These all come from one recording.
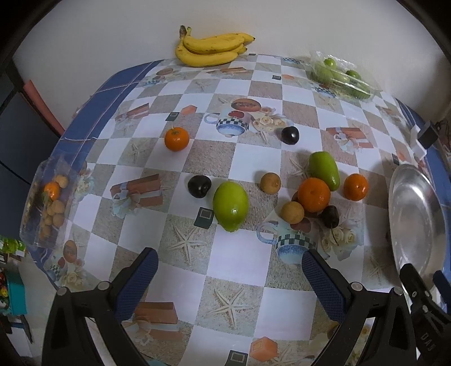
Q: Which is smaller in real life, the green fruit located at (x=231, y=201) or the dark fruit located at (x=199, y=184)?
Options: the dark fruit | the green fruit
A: the dark fruit
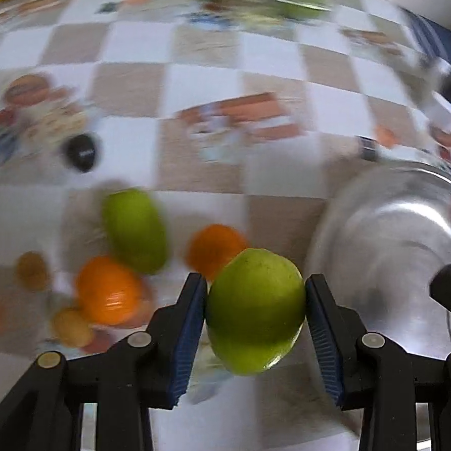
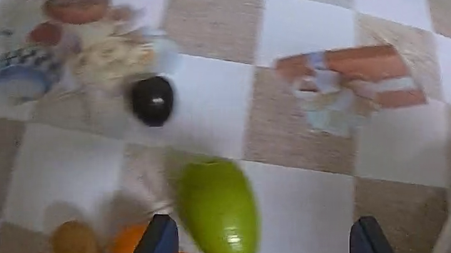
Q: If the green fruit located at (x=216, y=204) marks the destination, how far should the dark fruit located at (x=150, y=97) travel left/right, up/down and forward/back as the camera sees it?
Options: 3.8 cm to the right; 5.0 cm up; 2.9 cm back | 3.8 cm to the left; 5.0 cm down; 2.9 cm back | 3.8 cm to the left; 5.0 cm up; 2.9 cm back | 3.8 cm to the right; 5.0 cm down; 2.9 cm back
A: 3.8 cm to the right; 5.0 cm down; 2.9 cm back
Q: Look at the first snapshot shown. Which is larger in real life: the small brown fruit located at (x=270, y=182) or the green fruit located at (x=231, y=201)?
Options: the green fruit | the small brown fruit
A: the green fruit
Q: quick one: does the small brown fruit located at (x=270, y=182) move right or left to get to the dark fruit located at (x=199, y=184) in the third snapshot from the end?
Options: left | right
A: left
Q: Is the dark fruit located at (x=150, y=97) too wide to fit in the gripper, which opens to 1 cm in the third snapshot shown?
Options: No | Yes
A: Yes
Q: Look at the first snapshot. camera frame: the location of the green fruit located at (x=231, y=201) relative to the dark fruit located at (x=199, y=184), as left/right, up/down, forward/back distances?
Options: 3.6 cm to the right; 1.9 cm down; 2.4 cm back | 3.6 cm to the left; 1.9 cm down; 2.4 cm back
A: 3.6 cm to the right; 1.9 cm down; 2.4 cm back
